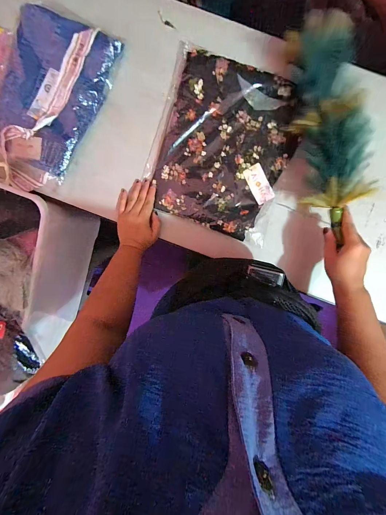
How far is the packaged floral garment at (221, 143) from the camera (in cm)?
49.3
